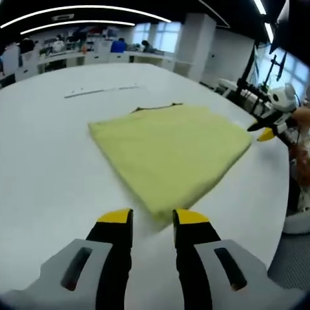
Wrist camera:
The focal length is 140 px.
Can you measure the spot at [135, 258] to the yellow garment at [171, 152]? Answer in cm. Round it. It comes to 17 centimetres.
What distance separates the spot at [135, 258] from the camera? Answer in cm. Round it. 11 centimetres or so.
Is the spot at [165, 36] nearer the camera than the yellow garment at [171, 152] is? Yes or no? No
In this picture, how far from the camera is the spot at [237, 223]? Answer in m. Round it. About 0.15 metres from the camera.
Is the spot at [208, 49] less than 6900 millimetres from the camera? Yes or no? Yes
